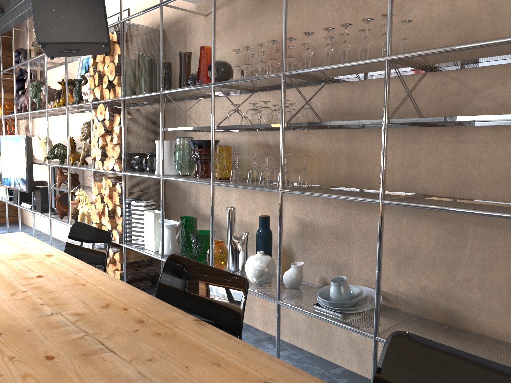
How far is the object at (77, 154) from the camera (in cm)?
444.3
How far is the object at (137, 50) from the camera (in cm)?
350.0
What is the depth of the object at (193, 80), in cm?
288.2
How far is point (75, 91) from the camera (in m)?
4.29
